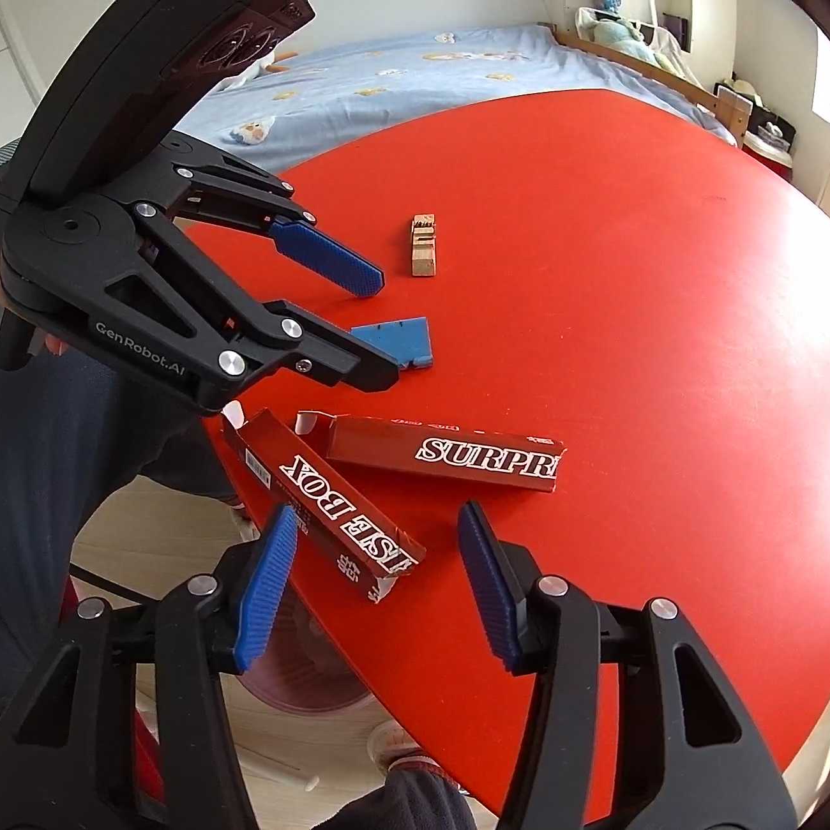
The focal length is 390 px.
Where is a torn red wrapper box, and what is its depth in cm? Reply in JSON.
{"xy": [440, 451], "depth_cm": 12.7}
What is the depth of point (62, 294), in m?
0.065
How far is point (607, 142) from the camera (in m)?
0.265
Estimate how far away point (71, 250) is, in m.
0.068
